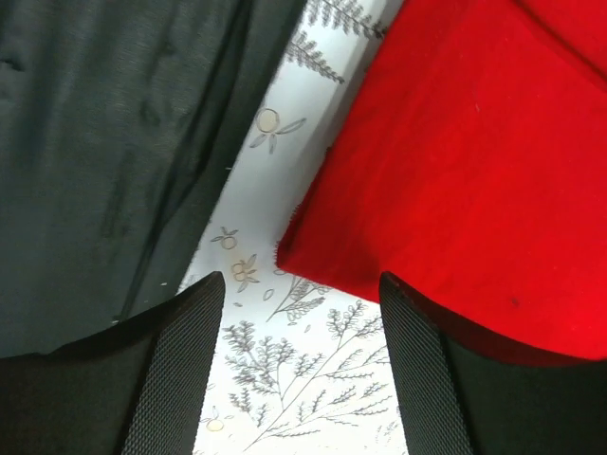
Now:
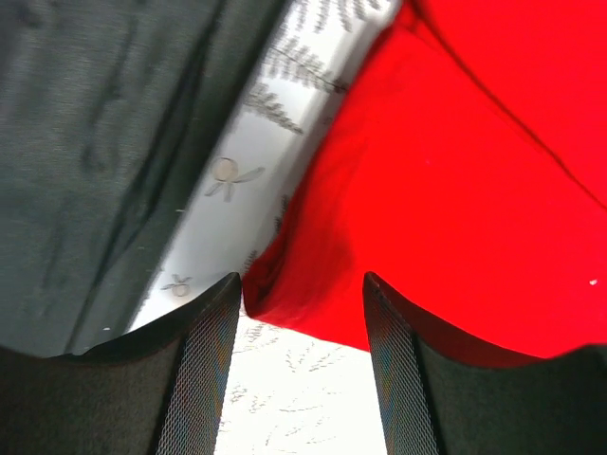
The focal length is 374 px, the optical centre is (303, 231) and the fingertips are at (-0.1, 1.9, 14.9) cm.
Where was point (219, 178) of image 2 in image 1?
[263, 130]
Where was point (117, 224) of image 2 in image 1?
[170, 176]
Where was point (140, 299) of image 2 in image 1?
[193, 252]
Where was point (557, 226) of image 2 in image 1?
out of view
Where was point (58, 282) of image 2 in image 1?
[121, 232]
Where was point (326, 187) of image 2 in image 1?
[360, 143]
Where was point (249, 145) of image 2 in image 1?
[291, 96]
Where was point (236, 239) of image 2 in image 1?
[279, 191]
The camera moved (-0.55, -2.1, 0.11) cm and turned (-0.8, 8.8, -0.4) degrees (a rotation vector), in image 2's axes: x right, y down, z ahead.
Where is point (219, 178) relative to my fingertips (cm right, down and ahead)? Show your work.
Same point in image 1: (263, 130)
Lens distortion: small
Corrected for the turn = (263, 130) rotated by (0.8, -8.8, 0.4) degrees = (204, 121)
Disparity in y = 121 - 178 = -57 px
Pixels from centre = 121 - 231 = -110 px
Depth = (focal length × move down - pixels from centre × move ahead) / disparity = (374 × (-2.1) - (-110) × 0.11) / (-57) = (-785.4 - (-12.1)) / (-57) = -773.3 / (-57) = 13.6 cm
Right of the camera = (x - centre x) × depth / focal length = (219 - 303) × 13.6 / 374 = -3.1 cm
Down from the camera = (y - centre y) × depth / focal length = (178 - 231) × 13.6 / 374 = -1.9 cm
From the fingertips = (right, down, depth) - fingertips = (-3.1, -1.9, 13.6) - (-0.1, 1.9, 14.9) = (-3.0, -3.8, -1.3) cm
Is that point where the fingertips would close? no
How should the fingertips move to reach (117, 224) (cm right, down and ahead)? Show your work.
Same point in image 1: (170, 176)
Lens distortion: small
Corrected for the turn = (170, 176) rotated by (0.8, -8.8, 0.4) degrees = (101, 165)
Disparity in y = 165 - 224 = -59 px
Pixels from centre = 165 - 231 = -66 px
Depth = (focal length × move down - pixels from centre × move ahead) / disparity = (374 × (-2.1) - (-66) × 0.11) / (-59) = (-785.4 - (-7.26)) / (-59) = -778.14 / (-59) = 13.2 cm
Right of the camera = (x - centre x) × depth / focal length = (117 - 303) × 13.2 / 374 = -6.6 cm
Down from the camera = (y - centre y) × depth / focal length = (224 - 231) × 13.2 / 374 = -0.2 cm
From the fingertips = (right, down, depth) - fingertips = (-6.6, -0.2, 13.2) - (-0.1, 1.9, 14.9) = (-6.5, -2.1, -1.7) cm
Is that point where the fingertips would close? no
